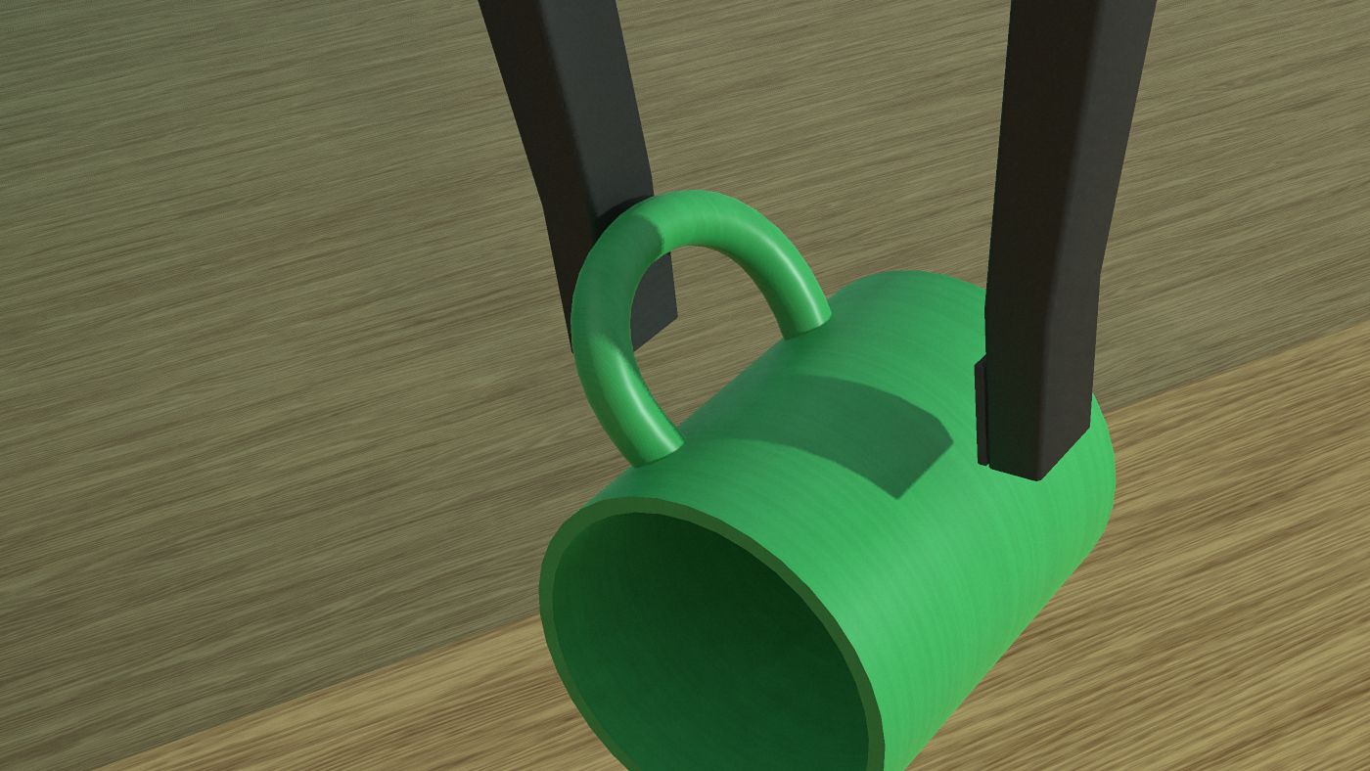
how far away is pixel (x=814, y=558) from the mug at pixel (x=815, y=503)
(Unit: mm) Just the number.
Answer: 11
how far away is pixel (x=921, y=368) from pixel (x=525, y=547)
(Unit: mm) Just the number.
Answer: 1709
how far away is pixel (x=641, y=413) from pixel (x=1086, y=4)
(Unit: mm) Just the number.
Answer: 106
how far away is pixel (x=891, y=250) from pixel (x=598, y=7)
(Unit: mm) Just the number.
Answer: 2279
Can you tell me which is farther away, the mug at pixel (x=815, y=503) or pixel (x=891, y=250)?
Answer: pixel (x=891, y=250)
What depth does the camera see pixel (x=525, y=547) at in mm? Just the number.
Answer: 2075
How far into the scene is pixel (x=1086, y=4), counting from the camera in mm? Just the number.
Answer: 302
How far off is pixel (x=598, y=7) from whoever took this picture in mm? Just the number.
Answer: 375
